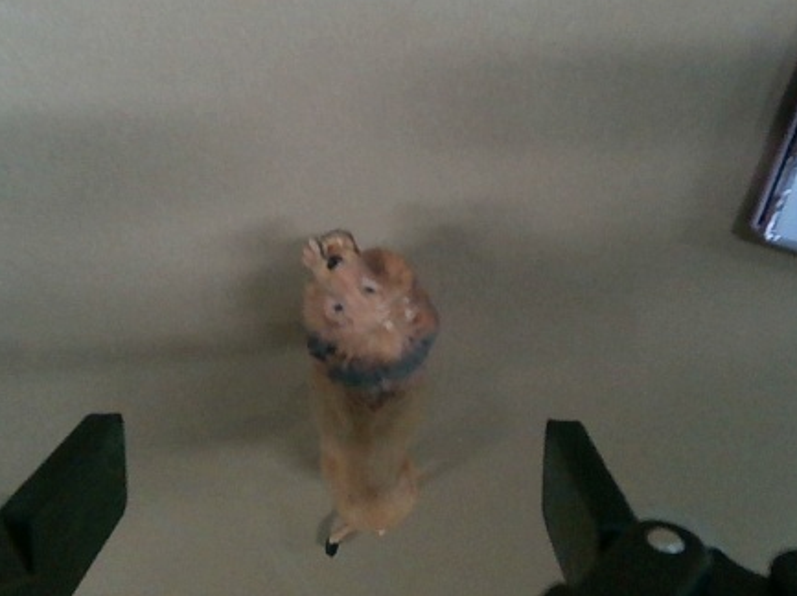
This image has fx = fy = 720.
[request] how far to the lion statue at (x=367, y=378) from gripper tips in each direction
Roughly is fine. Tell me briefly.
[reply] 7 millimetres right, 19 millimetres up and 3 millimetres forward in the hand's frame.
